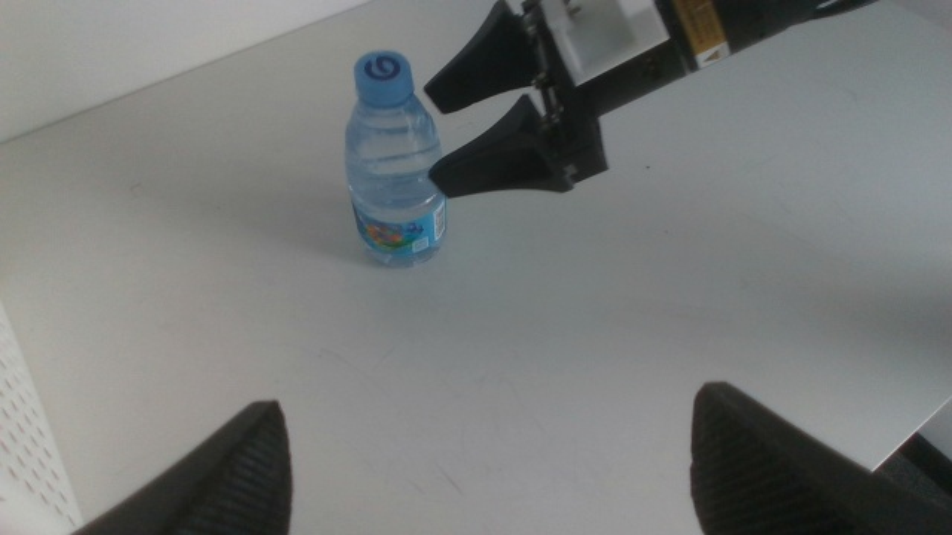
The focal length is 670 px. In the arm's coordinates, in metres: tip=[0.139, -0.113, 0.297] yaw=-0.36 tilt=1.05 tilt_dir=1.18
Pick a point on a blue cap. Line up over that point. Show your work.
Blue cap: at (381, 69)
Going straight down, the gripper lands: below the image
Error right in the image ≈ -0.048 m
Error up in the image ≈ 0.273 m
Image right, in the arm's axes = (cos(yaw), sin(yaw)) = (cos(-0.36), sin(-0.36)) = (0.936, -0.352)
Image up, in the arm's axes = (-sin(yaw), cos(yaw)) = (0.352, 0.936)
Move = error right * image right + error up * image up = -0.048 * (0.936, -0.352) + 0.273 * (0.352, 0.936) = (0.051, 0.272) m
Target = tip + move = (0.139, -0.113) + (0.051, 0.272) = (0.190, 0.159) m
Length of the move = sqrt(0.051^2 + 0.272^2) = 0.277 m
Lined up before the move (within 0.02 m)? 0.277 >= 0.02, so no
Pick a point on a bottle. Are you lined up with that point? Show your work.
Bottle: at (391, 140)
Going straight down, the gripper lands: below the image
Error right in the image ≈ -0.046 m
Error up in the image ≈ 0.262 m
Image right, in the arm's axes = (cos(yaw), sin(yaw)) = (cos(-0.36), sin(-0.36)) = (0.936, -0.352)
Image up, in the arm's axes = (-sin(yaw), cos(yaw)) = (0.352, 0.936)
Move = error right * image right + error up * image up = -0.046 * (0.936, -0.352) + 0.262 * (0.352, 0.936) = (0.049, 0.261) m
Target = tip + move = (0.139, -0.113) + (0.049, 0.261) = (0.188, 0.148) m
Length of the move = sqrt(0.049^2 + 0.261^2) = 0.266 m
Lined up (within 0.02 m)? 0.266 >= 0.02, so no
